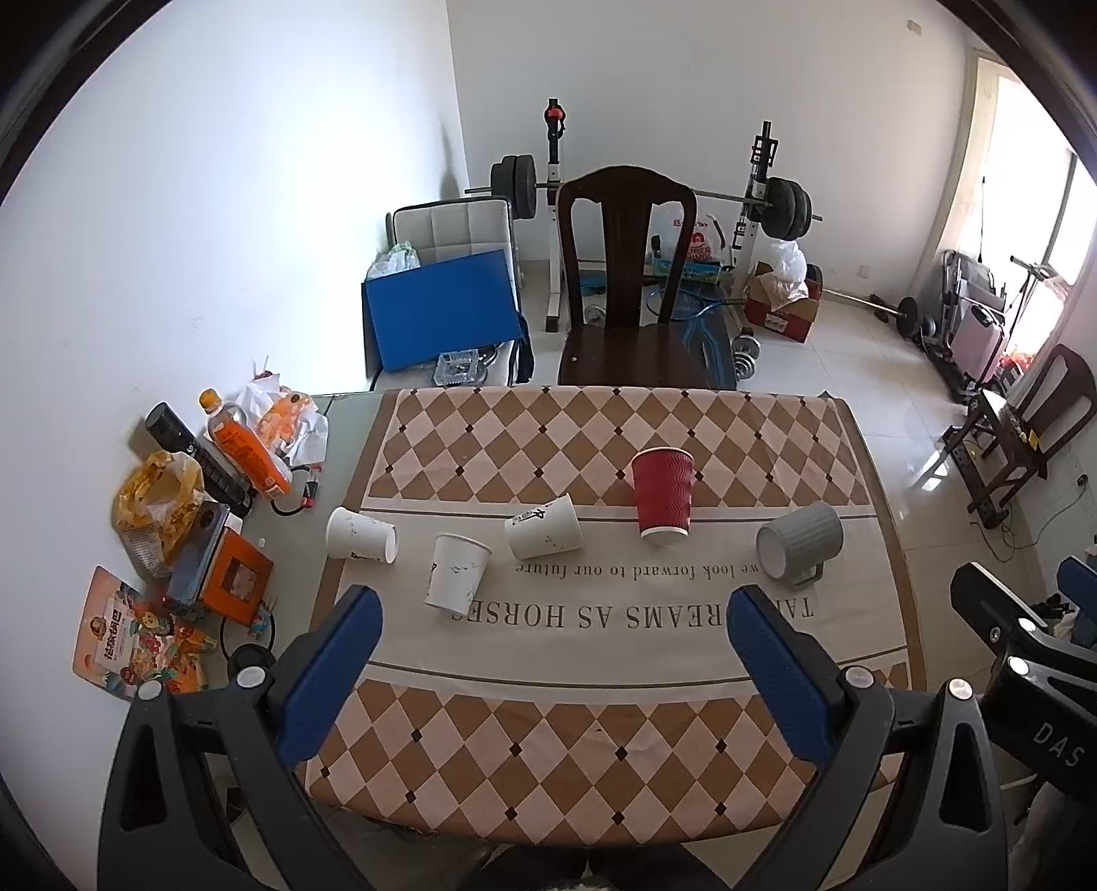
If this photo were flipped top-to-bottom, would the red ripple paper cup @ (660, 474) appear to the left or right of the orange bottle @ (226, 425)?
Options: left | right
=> right
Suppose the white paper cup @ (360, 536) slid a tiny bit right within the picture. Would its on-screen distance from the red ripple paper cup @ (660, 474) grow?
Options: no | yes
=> no
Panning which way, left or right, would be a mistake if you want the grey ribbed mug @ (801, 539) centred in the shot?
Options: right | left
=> left
